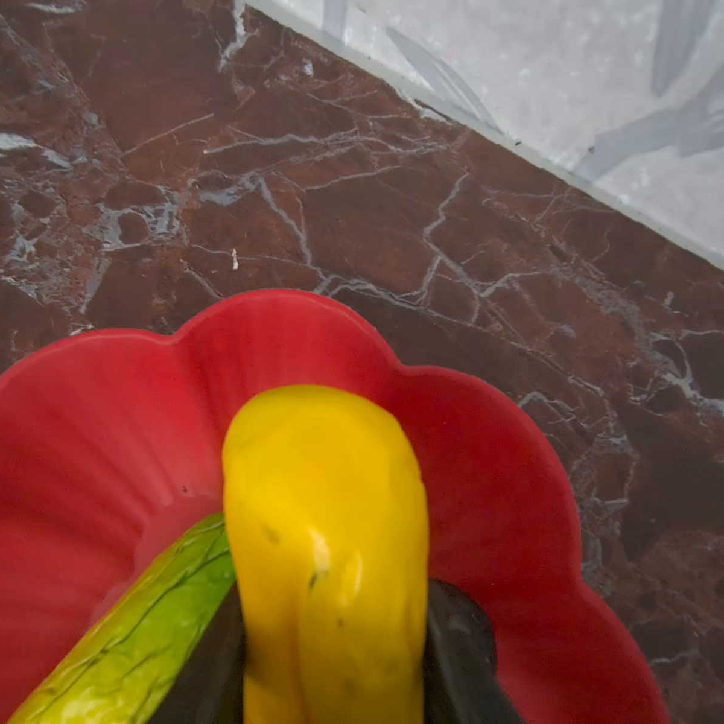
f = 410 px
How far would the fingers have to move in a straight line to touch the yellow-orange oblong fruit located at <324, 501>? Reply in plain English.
Looks like 1.4 in.
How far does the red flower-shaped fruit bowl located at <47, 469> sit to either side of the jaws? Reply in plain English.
That's 4.1 in left.
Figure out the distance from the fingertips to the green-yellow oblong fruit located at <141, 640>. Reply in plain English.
Roughly 2.8 in.
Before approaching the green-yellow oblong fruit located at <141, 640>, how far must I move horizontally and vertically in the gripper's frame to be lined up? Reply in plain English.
Move the gripper 2.2 in left and 1.6 in down.
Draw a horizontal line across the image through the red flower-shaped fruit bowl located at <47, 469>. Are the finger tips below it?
Yes.
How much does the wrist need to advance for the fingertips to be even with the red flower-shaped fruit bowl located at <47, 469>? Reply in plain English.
About 2.3 in.
